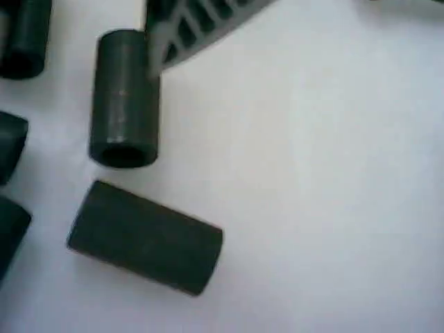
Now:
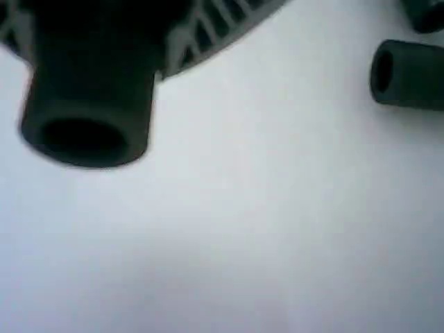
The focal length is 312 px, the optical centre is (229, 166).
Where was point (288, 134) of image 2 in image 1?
out of view
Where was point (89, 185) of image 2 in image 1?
[283, 143]
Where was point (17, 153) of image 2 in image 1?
[226, 92]
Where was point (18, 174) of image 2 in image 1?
[216, 113]
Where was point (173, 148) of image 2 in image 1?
[384, 129]
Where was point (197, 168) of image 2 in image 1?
[398, 155]
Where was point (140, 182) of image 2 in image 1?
[335, 153]
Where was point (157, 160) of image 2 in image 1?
[362, 137]
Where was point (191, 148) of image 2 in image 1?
[401, 133]
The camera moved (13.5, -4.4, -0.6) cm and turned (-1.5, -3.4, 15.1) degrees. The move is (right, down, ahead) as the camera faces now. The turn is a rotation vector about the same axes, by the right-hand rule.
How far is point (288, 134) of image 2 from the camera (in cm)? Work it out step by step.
Match in image 1: out of view, so can't triangulate
Estimated depth: about 19.2 cm
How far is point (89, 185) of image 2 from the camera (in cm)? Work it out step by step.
Match in image 1: (283, 143)
Lens distortion: small
Without the rotation = (283, 143) rotated by (1.5, 3.4, -15.1) degrees = (293, 119)
Disparity in x = 293 - 89 = 204 px
Pixels from centre = 293 - 229 = 64 px
Depth = (focal length * move right - pixels from centre * move ahead) / disparity = (312 * 13.5 - 64 * (-0.6)) / 204 = (4212 - (-38.4)) / 204 = 4250.4 / 204 = 20.8 cm
